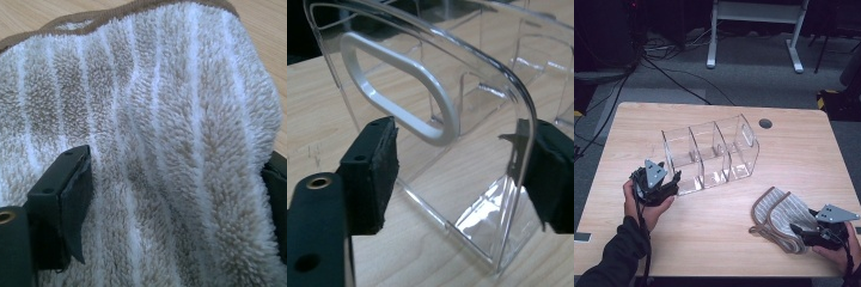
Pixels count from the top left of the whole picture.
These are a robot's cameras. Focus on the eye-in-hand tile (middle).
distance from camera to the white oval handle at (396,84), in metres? 0.331 m.
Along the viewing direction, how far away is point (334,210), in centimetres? 6.5 cm.
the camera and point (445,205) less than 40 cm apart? Yes.
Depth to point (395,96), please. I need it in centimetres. 31.2 cm.
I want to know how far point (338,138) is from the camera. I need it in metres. 0.272 m.
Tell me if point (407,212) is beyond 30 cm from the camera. No.
